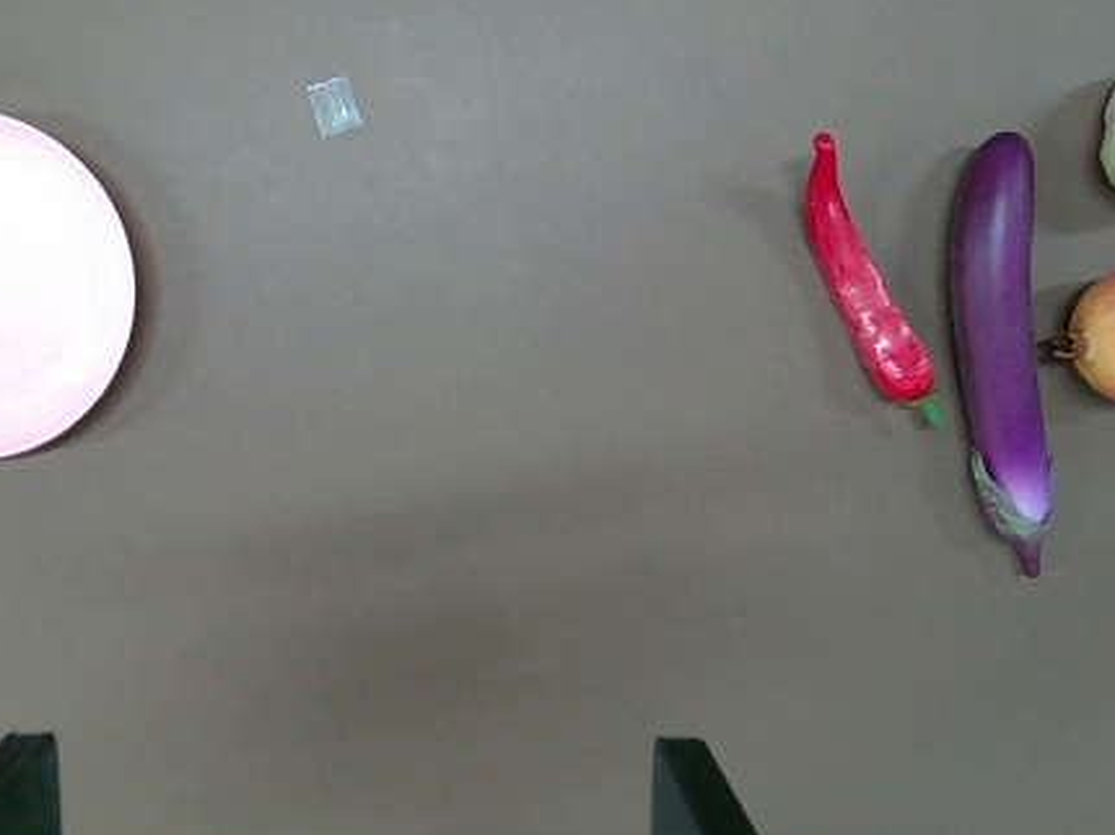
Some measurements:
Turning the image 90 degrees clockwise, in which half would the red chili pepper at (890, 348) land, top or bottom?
Bottom
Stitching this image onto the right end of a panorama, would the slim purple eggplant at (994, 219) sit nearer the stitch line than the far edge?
No
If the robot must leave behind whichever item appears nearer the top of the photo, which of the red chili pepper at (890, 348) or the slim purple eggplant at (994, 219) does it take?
The red chili pepper
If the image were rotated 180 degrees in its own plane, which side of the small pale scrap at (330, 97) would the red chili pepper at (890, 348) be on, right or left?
Left
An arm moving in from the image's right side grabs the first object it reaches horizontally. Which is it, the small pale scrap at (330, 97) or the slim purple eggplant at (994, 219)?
The slim purple eggplant
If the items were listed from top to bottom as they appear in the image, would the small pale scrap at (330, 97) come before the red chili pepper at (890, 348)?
Yes
